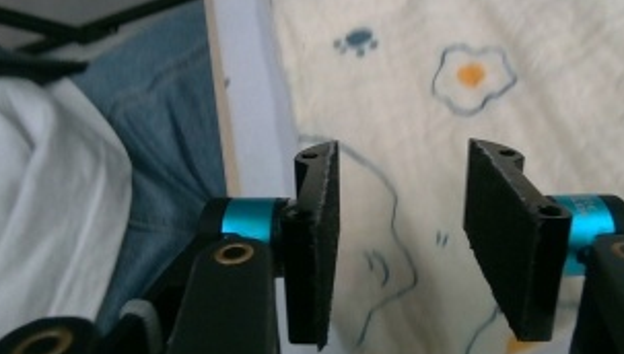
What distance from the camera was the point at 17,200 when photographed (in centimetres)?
23.7

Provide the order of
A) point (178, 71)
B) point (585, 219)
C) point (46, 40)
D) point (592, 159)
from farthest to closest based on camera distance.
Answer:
1. point (46, 40)
2. point (178, 71)
3. point (592, 159)
4. point (585, 219)

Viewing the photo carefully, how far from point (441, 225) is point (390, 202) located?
0.69 inches

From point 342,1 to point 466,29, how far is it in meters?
0.059

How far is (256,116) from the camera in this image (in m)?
0.176

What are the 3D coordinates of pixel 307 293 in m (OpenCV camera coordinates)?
(0.000, 0.019, 0.075)

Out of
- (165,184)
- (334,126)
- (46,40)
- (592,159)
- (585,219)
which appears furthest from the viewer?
(46,40)

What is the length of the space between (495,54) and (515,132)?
3.5 cm

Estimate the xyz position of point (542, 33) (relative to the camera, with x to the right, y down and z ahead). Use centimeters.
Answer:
(8.3, -5.1, 15.1)

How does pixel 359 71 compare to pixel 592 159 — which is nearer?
pixel 592 159

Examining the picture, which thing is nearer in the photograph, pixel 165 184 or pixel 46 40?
pixel 165 184

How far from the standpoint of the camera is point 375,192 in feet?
0.461

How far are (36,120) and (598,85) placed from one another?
0.927ft

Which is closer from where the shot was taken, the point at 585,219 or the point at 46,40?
the point at 585,219

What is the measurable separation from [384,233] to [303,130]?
0.052 meters

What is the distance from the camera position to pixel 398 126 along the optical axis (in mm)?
151

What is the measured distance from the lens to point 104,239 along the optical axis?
25.2cm

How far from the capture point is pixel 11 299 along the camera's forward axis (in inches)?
8.63

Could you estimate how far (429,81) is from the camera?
6.16 inches

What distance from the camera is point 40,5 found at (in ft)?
5.233

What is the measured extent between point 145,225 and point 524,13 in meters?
0.229

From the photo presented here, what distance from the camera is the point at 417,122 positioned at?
14.9cm

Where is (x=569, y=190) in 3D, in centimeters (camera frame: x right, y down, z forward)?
(7.3, 0.4, 11.9)
